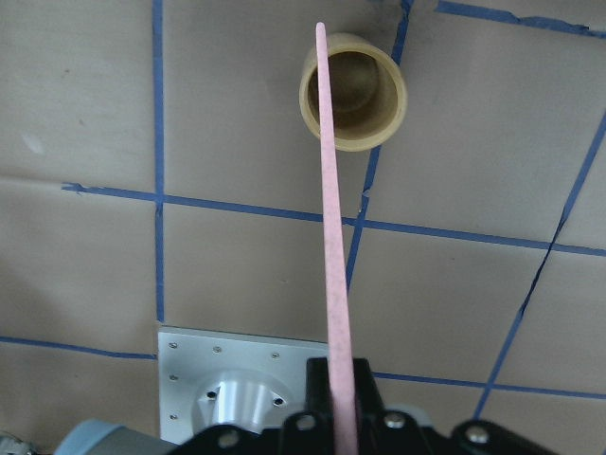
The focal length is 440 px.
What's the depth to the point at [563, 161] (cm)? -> about 48.7 centimetres
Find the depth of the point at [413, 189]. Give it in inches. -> about 19.8 inches
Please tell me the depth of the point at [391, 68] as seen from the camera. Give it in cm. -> about 32.9 centimetres
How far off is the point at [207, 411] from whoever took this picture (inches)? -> about 23.5 inches
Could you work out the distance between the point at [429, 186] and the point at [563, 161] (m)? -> about 0.150 metres
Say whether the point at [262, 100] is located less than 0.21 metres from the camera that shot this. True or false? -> false
